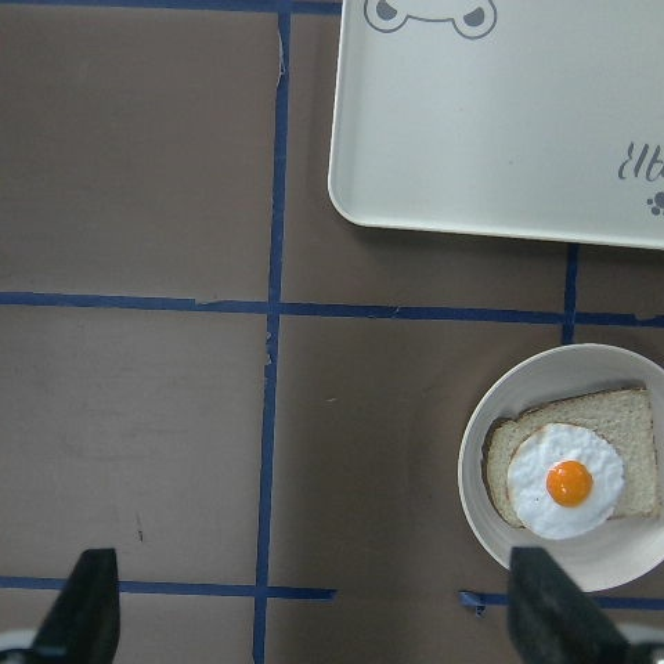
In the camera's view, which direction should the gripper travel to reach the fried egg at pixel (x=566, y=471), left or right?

Right.

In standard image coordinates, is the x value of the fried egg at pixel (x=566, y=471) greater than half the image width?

Yes.

